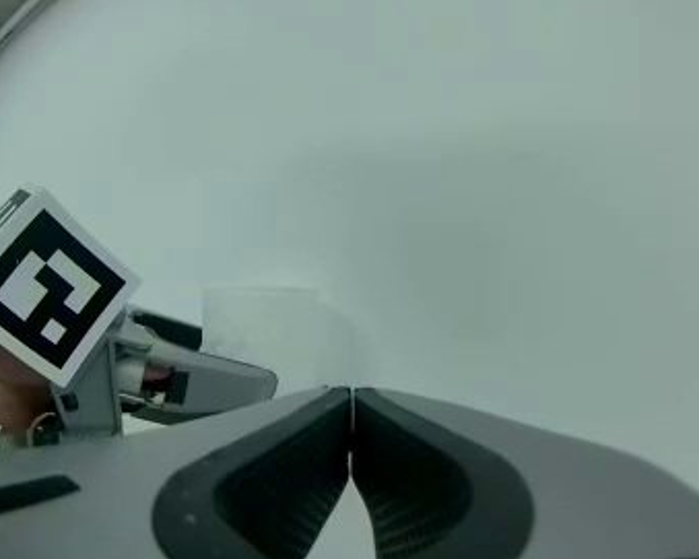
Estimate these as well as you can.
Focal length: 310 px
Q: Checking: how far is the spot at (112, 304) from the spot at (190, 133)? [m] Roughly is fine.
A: 0.35
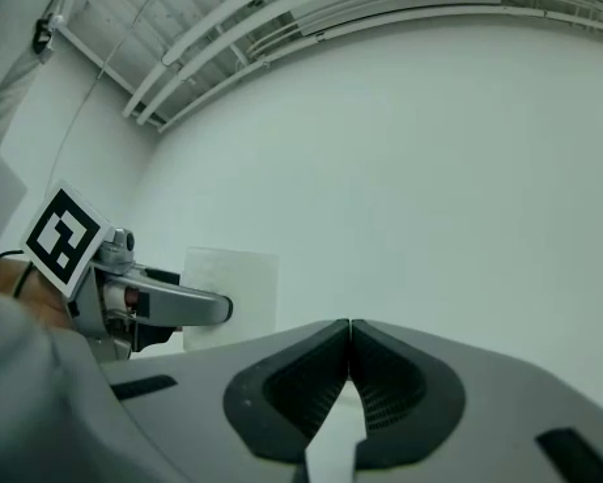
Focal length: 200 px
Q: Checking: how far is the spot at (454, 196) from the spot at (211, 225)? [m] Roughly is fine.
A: 0.86
